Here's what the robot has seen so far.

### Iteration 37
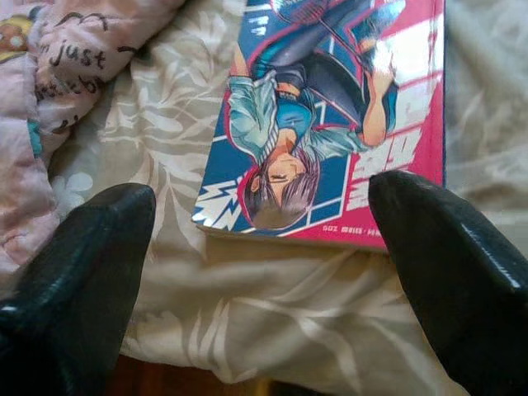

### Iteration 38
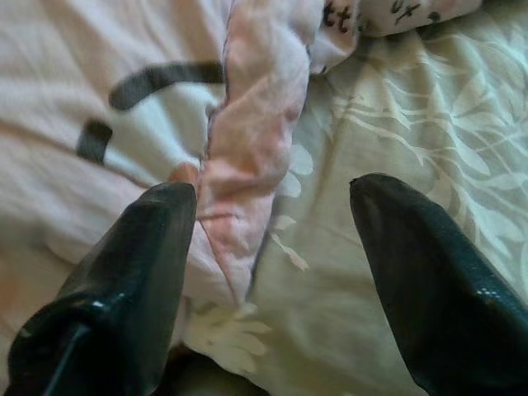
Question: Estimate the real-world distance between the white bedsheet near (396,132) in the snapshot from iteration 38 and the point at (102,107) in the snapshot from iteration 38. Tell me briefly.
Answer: roughly 172 mm

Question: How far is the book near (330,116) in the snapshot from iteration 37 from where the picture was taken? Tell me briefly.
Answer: Somewhere near 217 mm.

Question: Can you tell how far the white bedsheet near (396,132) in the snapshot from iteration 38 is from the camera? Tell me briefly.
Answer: Around 215 mm.

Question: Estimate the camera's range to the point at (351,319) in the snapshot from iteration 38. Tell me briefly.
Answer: About 183 mm.

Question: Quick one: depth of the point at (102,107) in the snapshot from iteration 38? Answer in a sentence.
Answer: The point at (102,107) in the snapshot from iteration 38 sits about 143 mm away.

